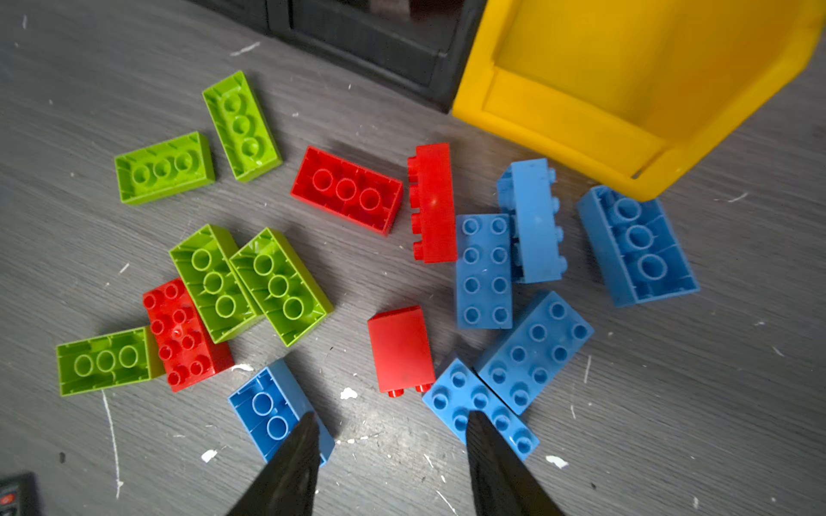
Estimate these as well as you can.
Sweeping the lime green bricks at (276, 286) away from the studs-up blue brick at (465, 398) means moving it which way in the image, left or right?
left
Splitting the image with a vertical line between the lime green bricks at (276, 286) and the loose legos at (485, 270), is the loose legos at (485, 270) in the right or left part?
right
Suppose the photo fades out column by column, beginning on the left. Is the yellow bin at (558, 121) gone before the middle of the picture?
no
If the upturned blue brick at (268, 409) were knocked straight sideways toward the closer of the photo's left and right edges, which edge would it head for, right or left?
left
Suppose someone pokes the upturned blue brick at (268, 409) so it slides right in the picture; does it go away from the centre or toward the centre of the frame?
toward the centre
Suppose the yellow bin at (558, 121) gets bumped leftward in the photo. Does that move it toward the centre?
yes
